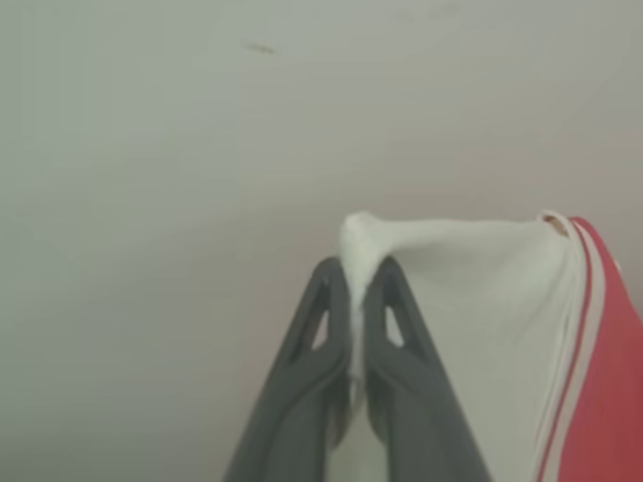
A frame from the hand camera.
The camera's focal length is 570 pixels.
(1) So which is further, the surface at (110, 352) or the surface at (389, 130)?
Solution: the surface at (110, 352)
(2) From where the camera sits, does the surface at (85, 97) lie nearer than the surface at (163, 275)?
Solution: yes
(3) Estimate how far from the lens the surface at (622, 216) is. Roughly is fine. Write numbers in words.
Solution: two hundred seventy-nine millimetres
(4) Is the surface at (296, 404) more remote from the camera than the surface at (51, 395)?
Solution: no
